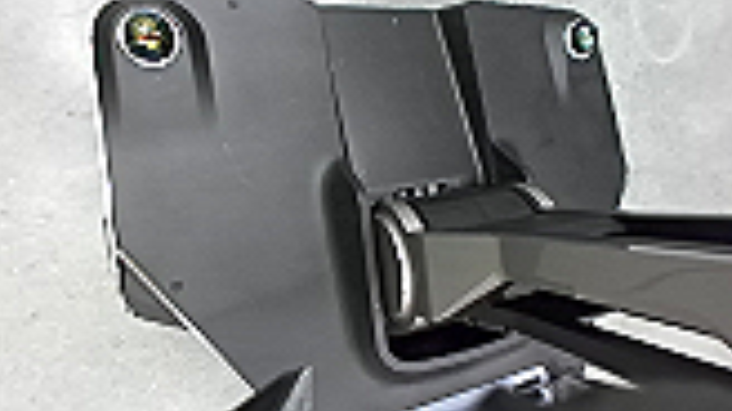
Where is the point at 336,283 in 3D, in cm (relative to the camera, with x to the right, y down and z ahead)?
(-2.9, 7.8, 40.5)

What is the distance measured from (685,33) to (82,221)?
1.472 meters

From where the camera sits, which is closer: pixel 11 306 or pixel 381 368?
pixel 381 368

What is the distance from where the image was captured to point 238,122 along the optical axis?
1.319 ft

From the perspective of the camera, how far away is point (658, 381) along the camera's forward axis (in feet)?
0.718

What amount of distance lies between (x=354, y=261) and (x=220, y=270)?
0.416 feet

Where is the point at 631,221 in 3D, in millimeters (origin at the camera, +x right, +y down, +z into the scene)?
(216, 13, 329)

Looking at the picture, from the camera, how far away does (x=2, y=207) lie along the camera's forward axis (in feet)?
1.925

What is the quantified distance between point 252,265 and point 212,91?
175mm

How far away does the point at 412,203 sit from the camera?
1.239 feet

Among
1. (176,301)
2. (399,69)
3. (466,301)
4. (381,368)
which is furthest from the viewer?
(399,69)

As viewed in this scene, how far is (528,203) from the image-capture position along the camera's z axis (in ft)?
1.374

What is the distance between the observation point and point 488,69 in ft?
1.707

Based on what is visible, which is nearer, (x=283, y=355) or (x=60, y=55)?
(x=283, y=355)

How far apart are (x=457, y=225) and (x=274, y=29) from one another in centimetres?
27.7

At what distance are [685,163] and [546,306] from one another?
110.6 centimetres

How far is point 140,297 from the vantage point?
378mm

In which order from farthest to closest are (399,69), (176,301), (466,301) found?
(399,69) > (176,301) > (466,301)

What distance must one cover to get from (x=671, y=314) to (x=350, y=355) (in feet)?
0.892

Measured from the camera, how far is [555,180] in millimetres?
530

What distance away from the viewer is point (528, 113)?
529 millimetres

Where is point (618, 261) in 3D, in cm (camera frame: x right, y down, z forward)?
(14.8, 3.3, 23.7)

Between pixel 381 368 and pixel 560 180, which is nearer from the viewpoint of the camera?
pixel 381 368
